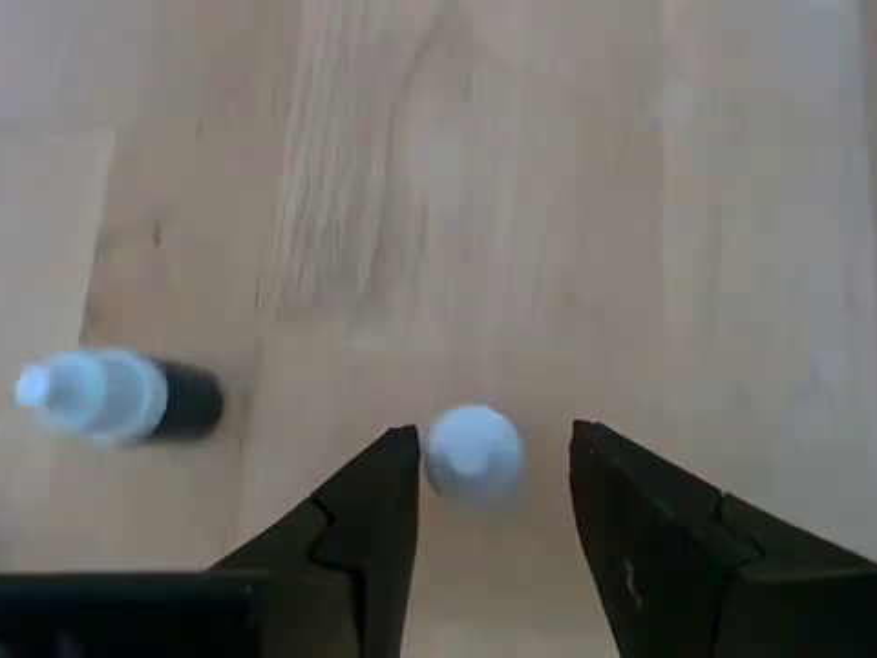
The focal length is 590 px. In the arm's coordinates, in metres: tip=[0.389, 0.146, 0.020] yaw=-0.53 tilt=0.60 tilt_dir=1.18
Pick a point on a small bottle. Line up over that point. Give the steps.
Small bottle: pixel (114, 395)
Where the gripper would land: (489, 443)
Gap right in the picture ≈ -0.068 m
Gap up in the picture ≈ 0.007 m
Picture right, in the arm's axes = (cos(yaw), sin(yaw)) = (cos(-0.53), sin(-0.53)) = (0.863, -0.506)
Picture up, in the arm's axes = (-sin(yaw), cos(yaw)) = (0.506, 0.863)
Move = gap right × picture right + gap up × picture up = -0.068 × (0.863, -0.506) + 0.007 × (0.506, 0.863) = (-0.055, 0.040) m
New position = tip + move = (0.389, 0.146) + (-0.055, 0.040) = (0.334, 0.186) m
Distance to move = √((-0.055)² + 0.040²) = 0.068 m
Lined up before moving (within 0.02 m)? 0.068 ≥ 0.02, so no
